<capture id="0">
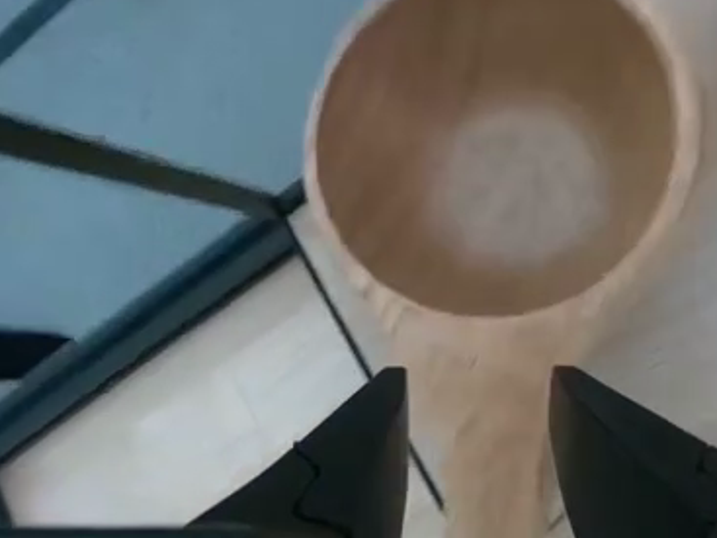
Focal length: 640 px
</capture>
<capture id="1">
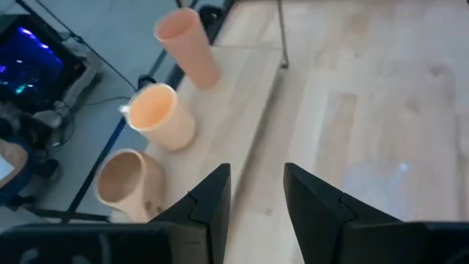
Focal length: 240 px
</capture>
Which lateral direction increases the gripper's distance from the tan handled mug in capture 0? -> Left
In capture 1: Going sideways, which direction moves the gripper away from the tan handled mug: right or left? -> Right
